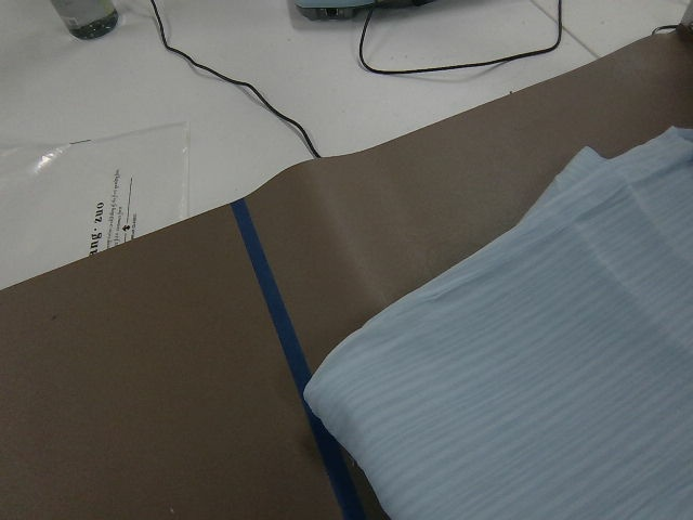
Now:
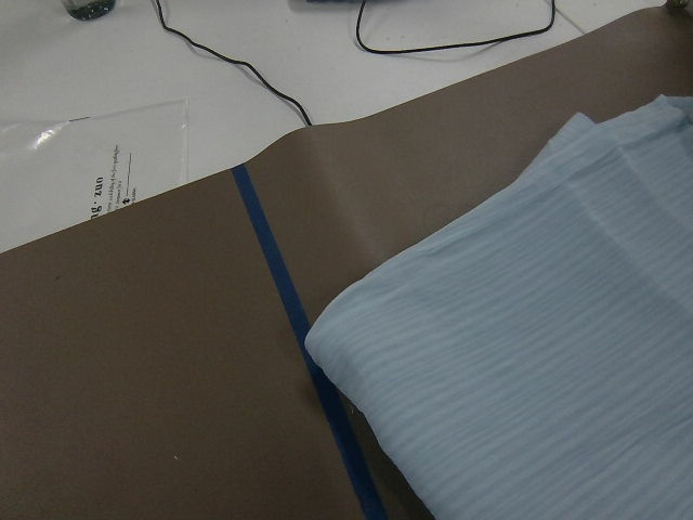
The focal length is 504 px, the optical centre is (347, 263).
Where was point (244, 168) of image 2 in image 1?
[244, 203]
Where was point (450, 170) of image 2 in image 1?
[454, 207]
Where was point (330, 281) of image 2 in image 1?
[331, 324]
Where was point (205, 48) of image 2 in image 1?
[207, 68]
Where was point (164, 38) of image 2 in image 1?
[165, 57]
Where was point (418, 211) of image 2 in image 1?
[421, 250]
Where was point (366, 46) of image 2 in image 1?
[369, 65]
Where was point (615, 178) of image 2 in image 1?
[624, 217]
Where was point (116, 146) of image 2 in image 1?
[117, 171]
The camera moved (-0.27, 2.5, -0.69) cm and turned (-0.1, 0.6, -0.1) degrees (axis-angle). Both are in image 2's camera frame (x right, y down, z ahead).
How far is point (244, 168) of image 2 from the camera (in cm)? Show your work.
Same point in image 1: (244, 203)
Lens distortion: small
With the camera's turn undone = (244, 203) rotated by (0.1, -0.6, 0.1) degrees = (239, 202)
Shift in y = 202 − 168 = 34 px
Pixels from centre = 202 − 263 = -61 px
Depth = (focal length × move down − pixels from centre × move ahead) / shift = (504 × 2.5 − (-61) × (-0.69)) / 34 = (1260 − 42.09) / 34 = 1217.91 / 34 = 35.8 cm
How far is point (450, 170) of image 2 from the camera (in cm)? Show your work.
Same point in image 1: (454, 207)
Lens distortion: small
With the camera's turn undone = (454, 207) rotated by (0.1, -0.6, 0.1) degrees = (449, 206)
Shift in y = 206 − 170 = 36 px
Pixels from centre = 206 − 263 = -57 px
Depth = (focal length × move down − pixels from centre × move ahead) / shift = (504 × 2.5 − (-57) × (-0.69)) / 36 = (1260 − 39.33) / 36 = 1220.67 / 36 = 33.9 cm
